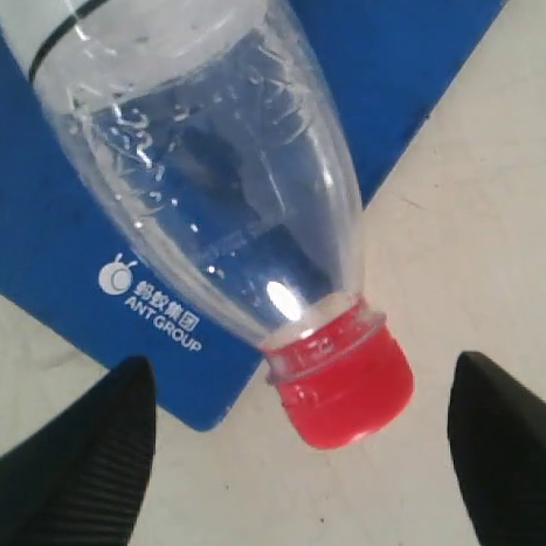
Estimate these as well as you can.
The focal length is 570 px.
Relative to the TCP, is the blue binder at (15, 218) off to the right?
nope
What is the distance that the fingertips are from the bottle at (184, 95) (cm)? Leave out the unit.
7.1
How far forward of the tool tip is the blue binder at (15, 218), along the tool axis (cm)? Leave out the unit.
6.2
